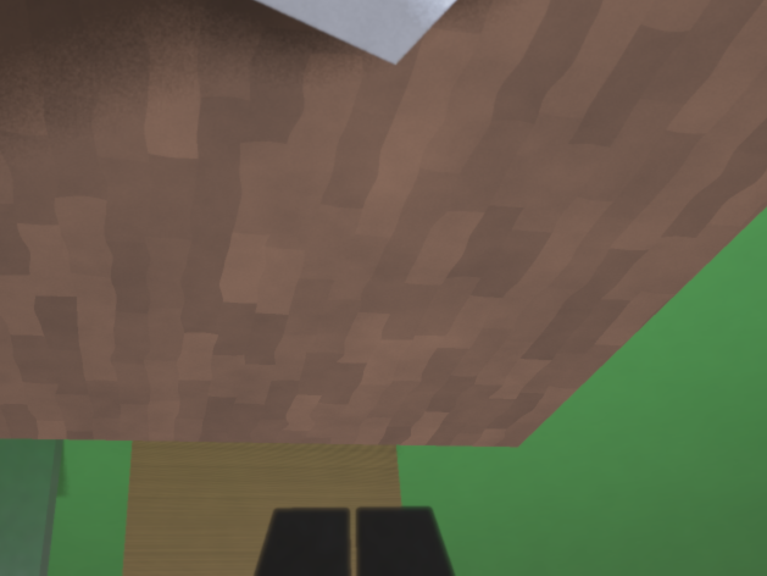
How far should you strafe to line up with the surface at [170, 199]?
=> Left 62 mm.
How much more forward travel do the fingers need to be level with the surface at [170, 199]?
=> 191 mm.
